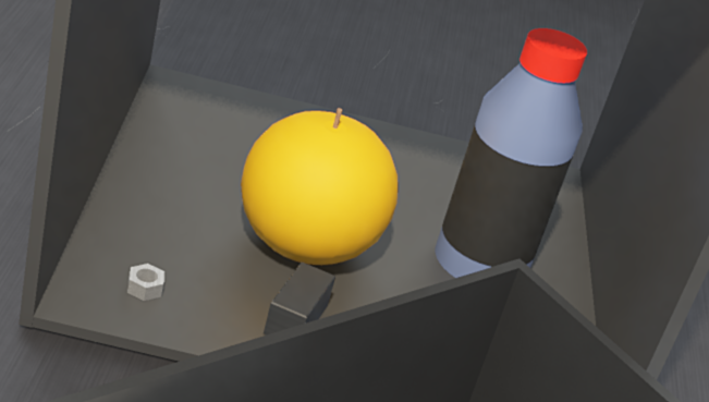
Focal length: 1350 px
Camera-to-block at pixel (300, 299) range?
0.636 metres
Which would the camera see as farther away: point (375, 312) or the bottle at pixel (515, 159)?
the bottle at pixel (515, 159)
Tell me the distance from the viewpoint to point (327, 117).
0.676 metres
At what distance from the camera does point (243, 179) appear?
0.678 metres
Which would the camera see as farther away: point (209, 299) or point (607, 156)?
point (607, 156)
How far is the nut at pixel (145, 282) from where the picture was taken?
0.639 metres
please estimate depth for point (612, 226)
0.723 metres
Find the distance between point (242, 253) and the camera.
0.689 metres
